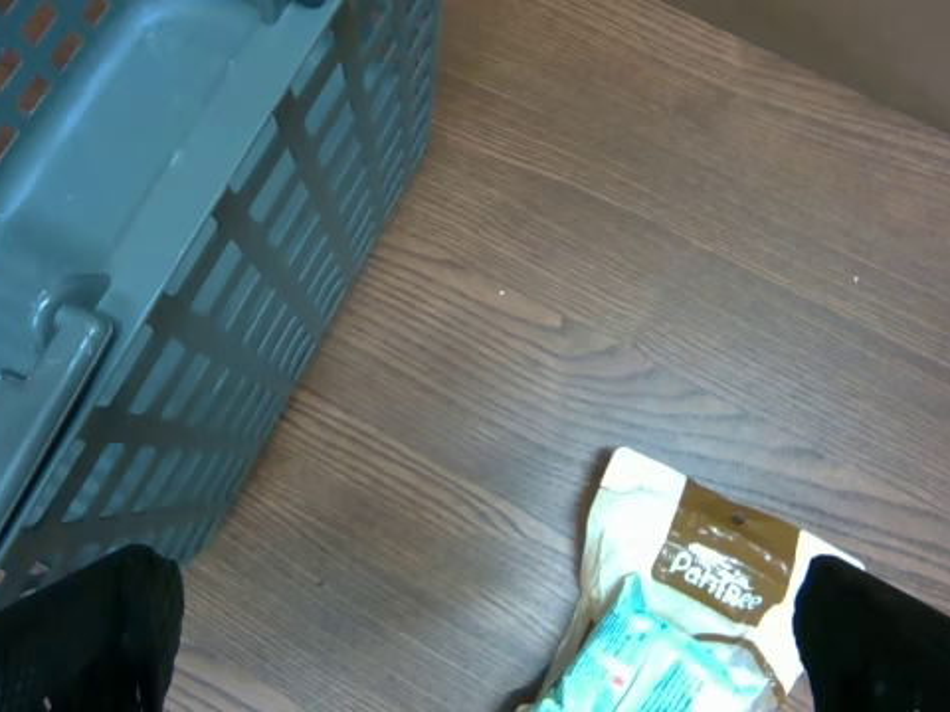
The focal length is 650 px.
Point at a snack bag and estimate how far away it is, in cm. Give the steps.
Pixel: (697, 562)
Endpoints: (581, 579), (796, 680)
Apparent size = √((796 - 581)² + (680 - 579)²) = 238 px
Actual size ≈ 12.8 cm
Distance = focal length × actual size / apparent size = 650 × 12.8 / 238 = 35.0 cm
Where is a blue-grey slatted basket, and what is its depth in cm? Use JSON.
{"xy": [133, 159], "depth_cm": 42.0}
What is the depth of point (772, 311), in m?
0.427
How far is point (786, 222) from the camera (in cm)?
44.0
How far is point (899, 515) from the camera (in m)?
0.400
